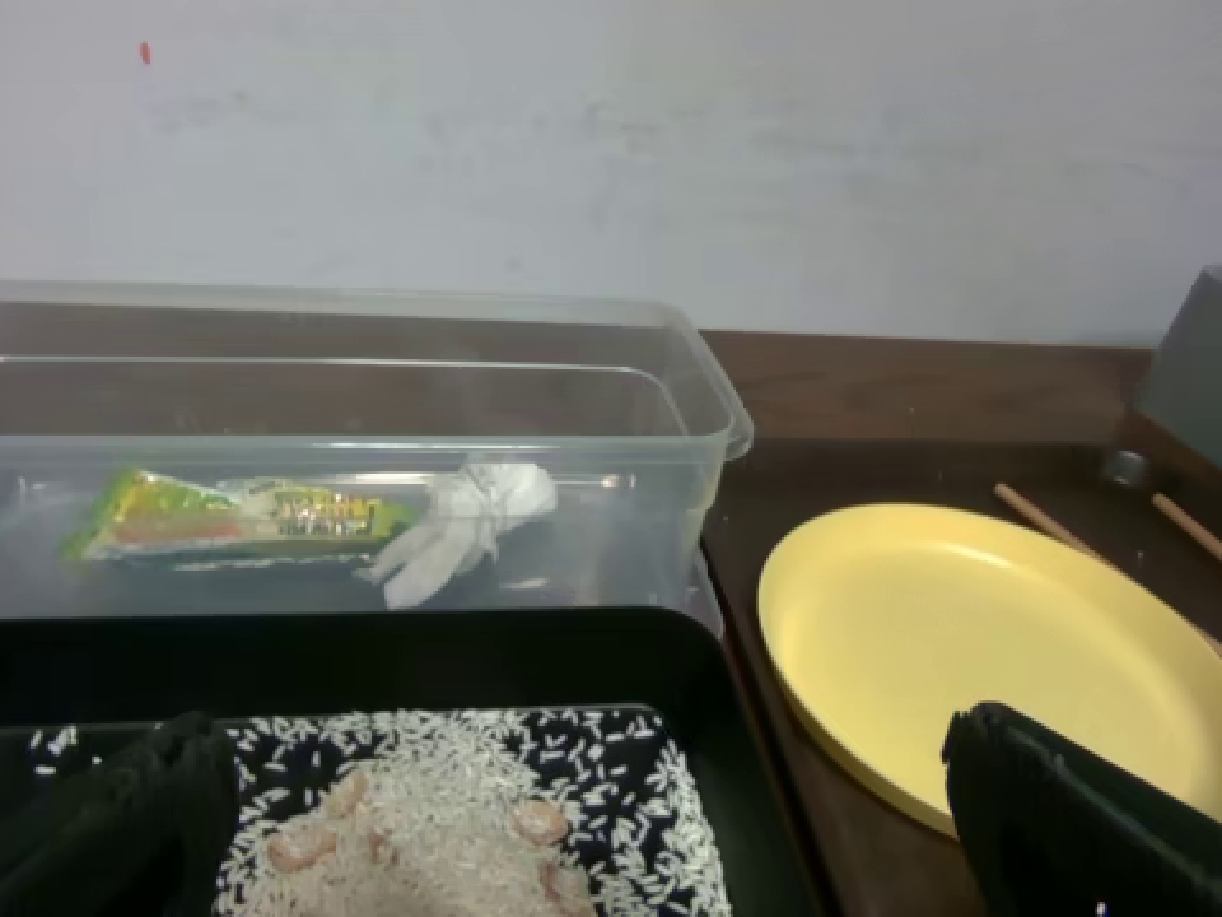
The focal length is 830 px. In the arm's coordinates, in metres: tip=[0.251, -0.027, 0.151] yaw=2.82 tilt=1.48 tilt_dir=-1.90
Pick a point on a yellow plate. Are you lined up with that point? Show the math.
Yellow plate: at (989, 638)
Going straight down, the gripper lands: below the image
Offset right in the image: about 0.188 m
Offset up in the image: about 0.195 m
Image right, in the arm's axes = (cos(yaw), sin(yaw)) = (cos(2.82), sin(2.82)) = (-0.949, 0.316)
Image up, in the arm's axes = (-sin(yaw), cos(yaw)) = (-0.316, -0.949)
Move = offset right * image right + offset up * image up = 0.188 * (-0.949, 0.316) + 0.195 * (-0.316, -0.949) = (-0.240, -0.126) m
New position = tip + move = (0.251, -0.027) + (-0.240, -0.126) = (0.011, -0.153) m
Distance to move = sqrt((-0.240)^2 + (-0.126)^2) = 0.271 m
Lined up (within 0.02 m)? 0.271 >= 0.02, so no
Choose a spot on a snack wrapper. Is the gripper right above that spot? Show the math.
Snack wrapper: at (215, 515)
Going straight down, the gripper lands: below the image
Offset right in the image: about -0.111 m
Offset up in the image: about 0.155 m
Image right, in the arm's axes = (cos(yaw), sin(yaw)) = (cos(2.82), sin(2.82)) = (-0.949, 0.316)
Image up, in the arm's axes = (-sin(yaw), cos(yaw)) = (-0.316, -0.949)
Move = offset right * image right + offset up * image up = -0.111 * (-0.949, 0.316) + 0.155 * (-0.316, -0.949) = (0.056, -0.182) m
New position = tip + move = (0.251, -0.027) + (0.056, -0.182) = (0.307, -0.209) m
Distance to move = sqrt(0.056^2 + (-0.182)^2) = 0.190 m
Lined up (within 0.02 m)? 0.190 >= 0.02, so no
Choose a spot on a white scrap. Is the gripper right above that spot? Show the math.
White scrap: at (454, 523)
Going straight down, the gripper lands: below the image
Offset right in the image: about -0.035 m
Offset up in the image: about 0.168 m
Image right, in the arm's axes = (cos(yaw), sin(yaw)) = (cos(2.82), sin(2.82)) = (-0.949, 0.316)
Image up, in the arm's axes = (-sin(yaw), cos(yaw)) = (-0.316, -0.949)
Move = offset right * image right + offset up * image up = -0.035 * (-0.949, 0.316) + 0.168 * (-0.316, -0.949) = (-0.020, -0.170) m
New position = tip + move = (0.251, -0.027) + (-0.020, -0.170) = (0.231, -0.197) m
Distance to move = sqrt((-0.020)^2 + (-0.170)^2) = 0.171 m
Lined up (within 0.02 m)? 0.171 >= 0.02, so no
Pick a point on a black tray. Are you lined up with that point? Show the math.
Black tray: at (276, 650)
Going straight down, the gripper lands: below the image
Offset right in the image: about -0.089 m
Offset up in the image: about 0.139 m
Image right, in the arm's axes = (cos(yaw), sin(yaw)) = (cos(2.82), sin(2.82)) = (-0.949, 0.316)
Image up, in the arm's axes = (-sin(yaw), cos(yaw)) = (-0.316, -0.949)
Move = offset right * image right + offset up * image up = -0.089 * (-0.949, 0.316) + 0.139 * (-0.316, -0.949) = (0.041, -0.160) m
New position = tip + move = (0.251, -0.027) + (0.041, -0.160) = (0.292, -0.187) m
Distance to move = sqrt(0.041^2 + (-0.160)^2) = 0.165 m
Lined up (within 0.02 m)? 0.165 >= 0.02, so no
